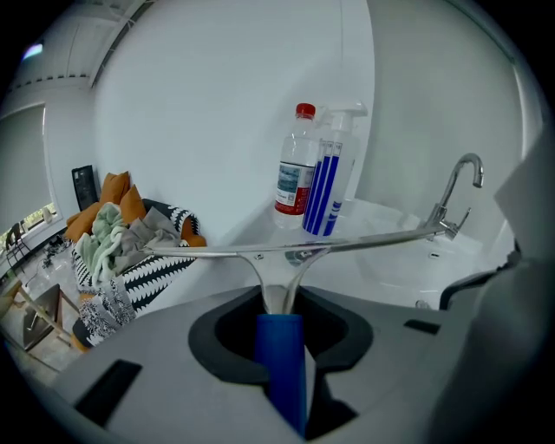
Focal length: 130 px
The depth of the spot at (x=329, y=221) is 0.215 m.
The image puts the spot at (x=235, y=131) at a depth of 0.369 m.
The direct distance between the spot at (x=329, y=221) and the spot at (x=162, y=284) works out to 0.565 m.
